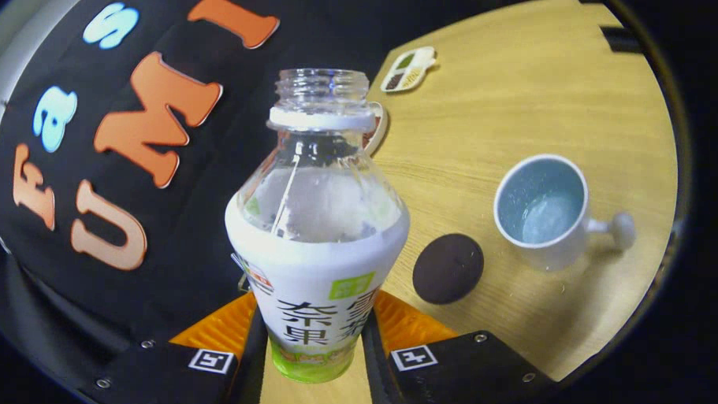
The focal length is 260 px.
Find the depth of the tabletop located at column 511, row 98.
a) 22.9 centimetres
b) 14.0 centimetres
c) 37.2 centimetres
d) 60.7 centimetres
c

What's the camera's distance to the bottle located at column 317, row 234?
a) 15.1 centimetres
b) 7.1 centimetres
b

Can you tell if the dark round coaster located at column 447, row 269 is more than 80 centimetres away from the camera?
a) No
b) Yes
a

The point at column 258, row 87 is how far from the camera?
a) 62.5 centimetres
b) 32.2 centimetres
a

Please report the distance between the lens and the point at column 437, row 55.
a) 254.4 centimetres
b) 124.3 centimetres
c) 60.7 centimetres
c

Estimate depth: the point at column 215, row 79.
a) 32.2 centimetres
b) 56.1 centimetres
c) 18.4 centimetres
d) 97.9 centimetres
b

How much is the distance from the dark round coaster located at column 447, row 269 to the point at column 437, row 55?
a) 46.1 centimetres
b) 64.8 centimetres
b

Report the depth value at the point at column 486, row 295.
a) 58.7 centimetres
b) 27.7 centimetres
b

